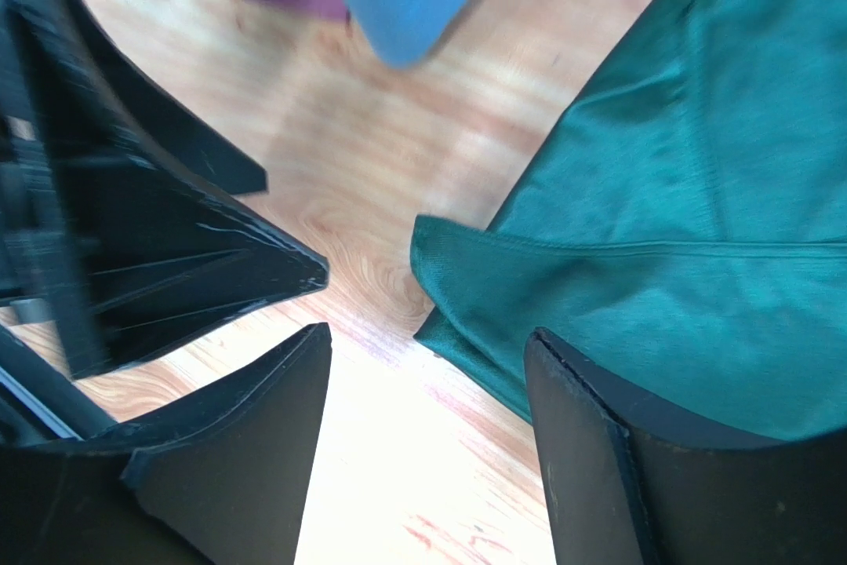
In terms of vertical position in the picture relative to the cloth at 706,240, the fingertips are further down.
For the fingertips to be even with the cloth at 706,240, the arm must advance 8.7 centimeters.
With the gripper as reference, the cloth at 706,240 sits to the right.
